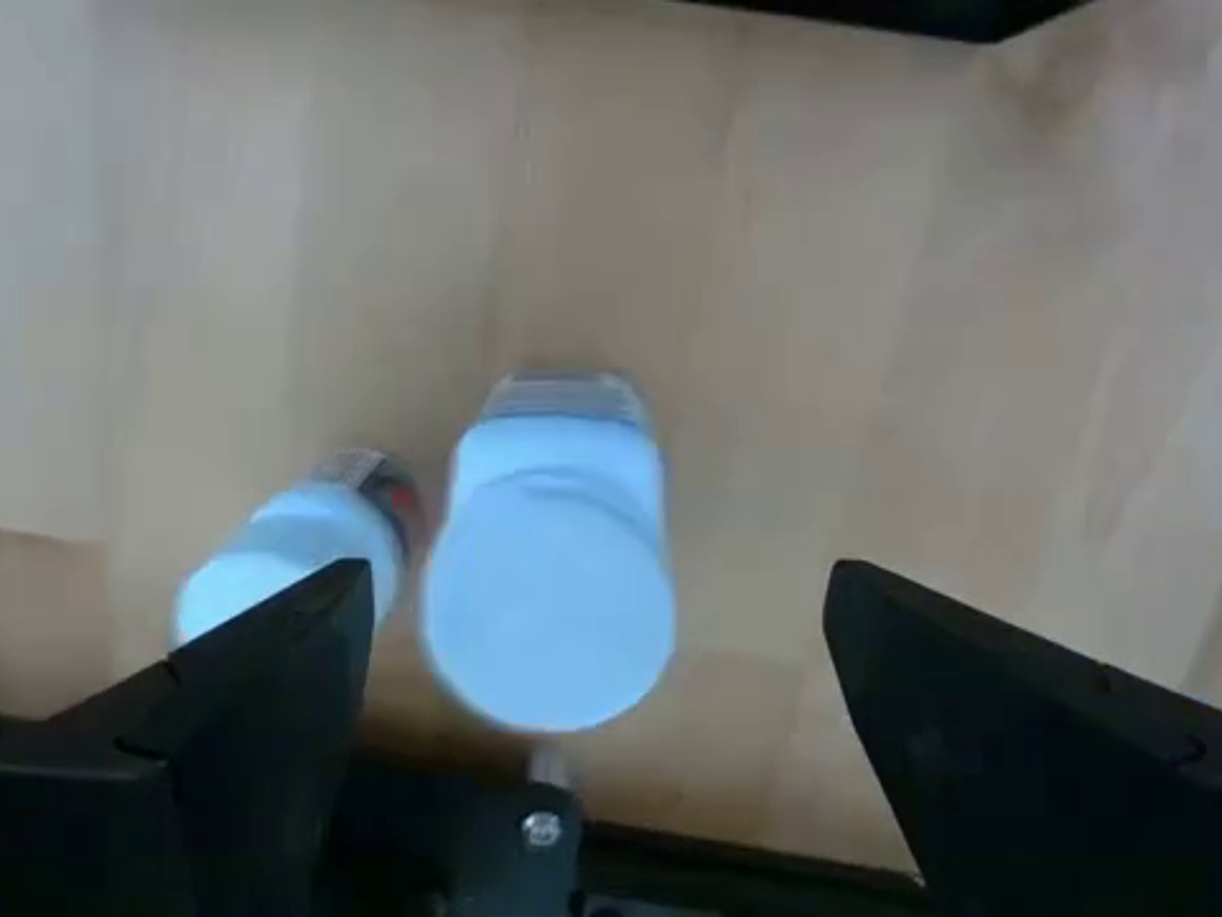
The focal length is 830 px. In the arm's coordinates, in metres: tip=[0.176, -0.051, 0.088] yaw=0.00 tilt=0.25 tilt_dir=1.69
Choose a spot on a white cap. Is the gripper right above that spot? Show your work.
White cap: pixel (551, 622)
Going straight down, the gripper lands at: (592, 585)
Gap right in the image ≈ -0.006 m
Gap up in the image ≈ -0.006 m
Image right, in the arm's axes = (cos(yaw), sin(yaw)) = (cos(0.00), sin(0.00)) = (1.000, 0.000)
Image up, in the arm's axes = (-sin(yaw), cos(yaw)) = (0.000, 1.000)
Move = gap right * image right + gap up * image up = -0.006 * (1.000, 0.000) + (-0.006) * (0.000, 1.000) = (-0.006, -0.006) m
Target = tip + move = (0.176, -0.051) + (-0.006, -0.006) = (0.170, -0.057) m
Distance to move = sqrt((-0.006)^2 + (-0.006)^2) = 0.008 m
Lined up (within 0.02 m)? 0.008 < 0.02, so yes
